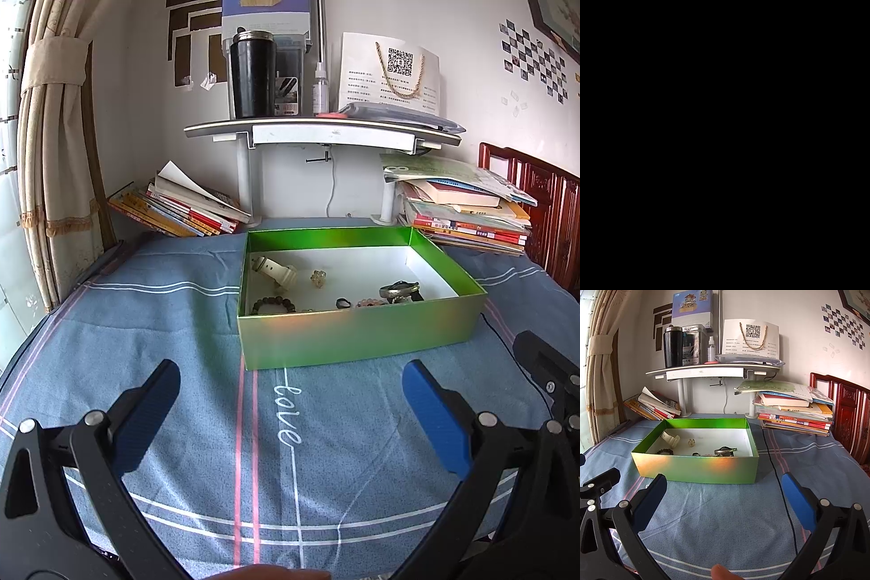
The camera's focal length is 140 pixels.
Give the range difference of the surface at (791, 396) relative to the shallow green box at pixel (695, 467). 15.9 cm
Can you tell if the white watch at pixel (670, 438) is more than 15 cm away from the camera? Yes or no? yes
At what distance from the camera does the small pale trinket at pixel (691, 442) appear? 40.9 cm
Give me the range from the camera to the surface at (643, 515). 6.2 cm
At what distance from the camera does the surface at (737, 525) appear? 19.2 cm
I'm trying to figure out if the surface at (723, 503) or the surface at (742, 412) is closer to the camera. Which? the surface at (723, 503)
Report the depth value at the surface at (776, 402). 42.2 cm
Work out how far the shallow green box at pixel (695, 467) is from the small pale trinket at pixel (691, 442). 16.3 cm
